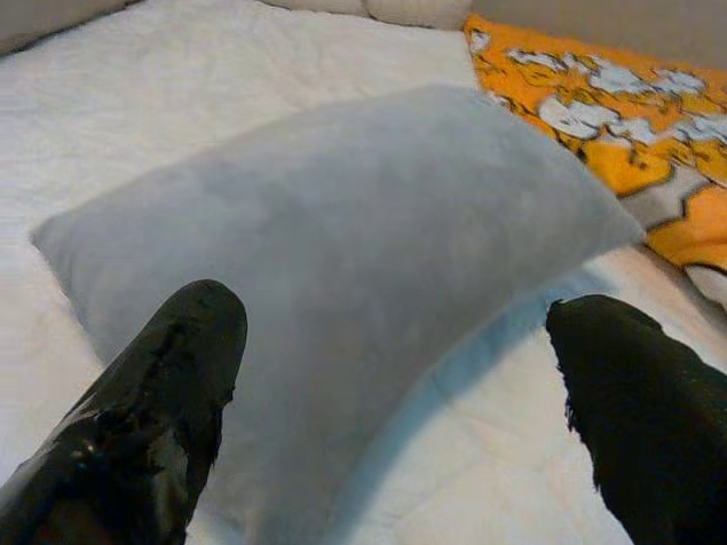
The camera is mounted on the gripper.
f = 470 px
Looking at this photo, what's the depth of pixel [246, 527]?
20.1 cm
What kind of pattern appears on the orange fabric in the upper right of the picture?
White and grey cartoon-like figures
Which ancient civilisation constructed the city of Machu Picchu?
Machu Picchu was constructed by the Inca civilisation.
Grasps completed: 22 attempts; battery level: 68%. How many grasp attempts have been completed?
A total of 22 grasp attempts have been completed.
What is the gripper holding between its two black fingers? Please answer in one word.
Nothing
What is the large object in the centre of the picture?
It is a grey pillow.
